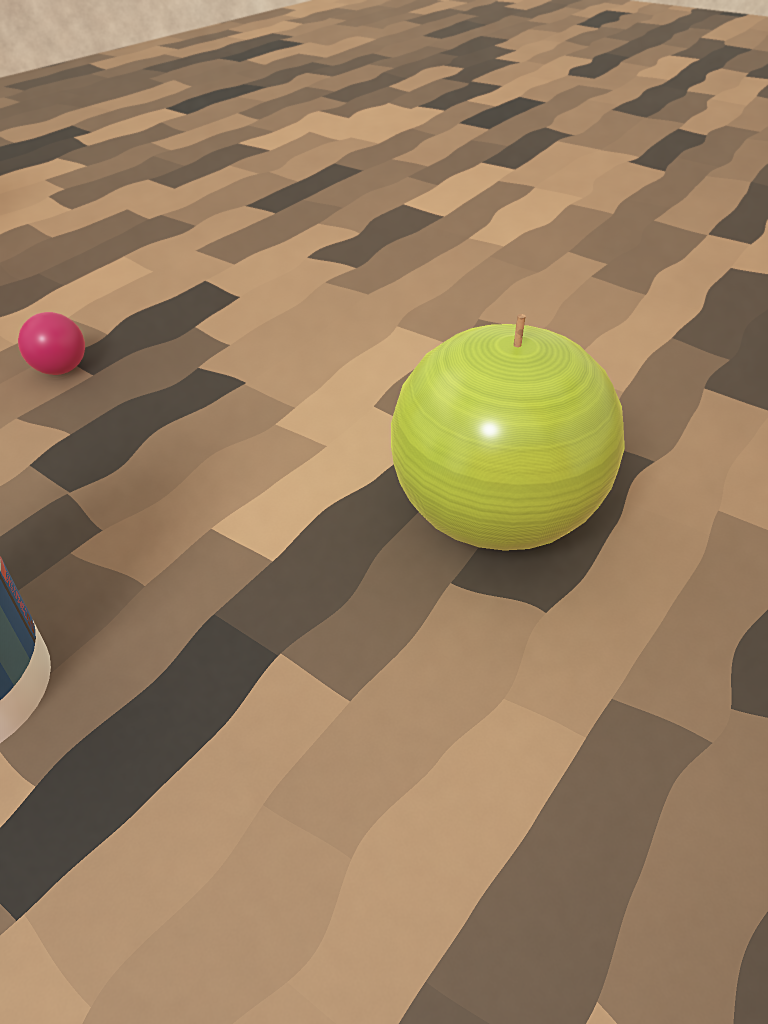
What's the z-distance of the spot at (489, 394) from the camera? Measure in centimeters. Leave out the unit.

22.7

What's the spatial distance between the spot at (628, 382) and the ball at (51, 343)? Measure in centimeters. Leave out the unit.

26.4

Can you tell how far the ball at (51, 343) is from the camera? Measure in centimeters. Leave out the unit.

33.8

Assess if the spot at (628, 382) is at a larger distance from the camera than the spot at (500, 377).

Yes.

